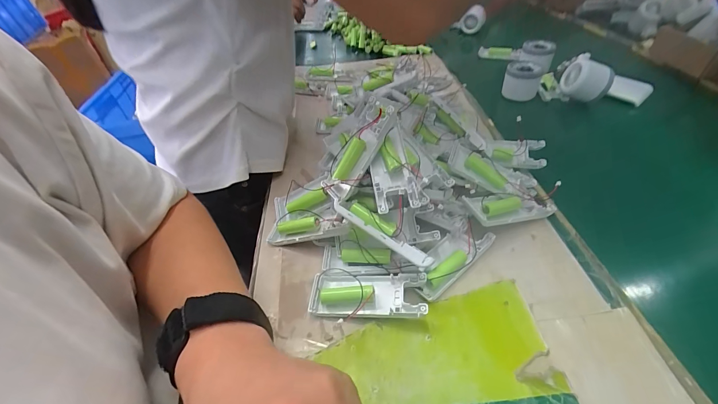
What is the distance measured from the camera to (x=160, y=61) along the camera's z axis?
1.107 feet

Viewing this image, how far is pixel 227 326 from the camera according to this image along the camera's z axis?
0.181 m

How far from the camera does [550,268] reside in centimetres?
31.1

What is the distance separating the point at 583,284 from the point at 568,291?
0.018m

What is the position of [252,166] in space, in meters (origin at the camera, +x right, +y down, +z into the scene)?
(-0.141, -0.047, 0.421)

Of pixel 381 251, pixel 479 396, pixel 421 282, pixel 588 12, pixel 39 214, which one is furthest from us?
pixel 588 12

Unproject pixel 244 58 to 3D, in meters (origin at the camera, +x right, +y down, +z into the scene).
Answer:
(-0.129, -0.163, 0.362)

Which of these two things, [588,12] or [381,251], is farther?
[588,12]

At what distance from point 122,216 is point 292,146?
37.6 cm

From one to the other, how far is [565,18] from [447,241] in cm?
90.6

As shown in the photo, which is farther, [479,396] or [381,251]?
[381,251]

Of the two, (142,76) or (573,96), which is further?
(573,96)

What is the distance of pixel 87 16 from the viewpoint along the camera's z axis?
324 millimetres

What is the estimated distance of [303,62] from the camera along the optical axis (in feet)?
2.586

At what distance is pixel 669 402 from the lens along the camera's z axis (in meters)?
0.224

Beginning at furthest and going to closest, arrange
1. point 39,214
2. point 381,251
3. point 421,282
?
point 381,251 → point 421,282 → point 39,214

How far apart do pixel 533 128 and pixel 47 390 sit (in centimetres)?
71.4

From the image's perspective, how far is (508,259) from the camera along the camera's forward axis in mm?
322

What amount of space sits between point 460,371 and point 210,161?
0.362 meters

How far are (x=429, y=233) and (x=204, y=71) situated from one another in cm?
29.7

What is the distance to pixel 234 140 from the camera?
0.404 meters

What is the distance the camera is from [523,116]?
60.7cm

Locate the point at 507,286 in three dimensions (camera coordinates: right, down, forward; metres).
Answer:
(0.138, 0.079, 0.298)
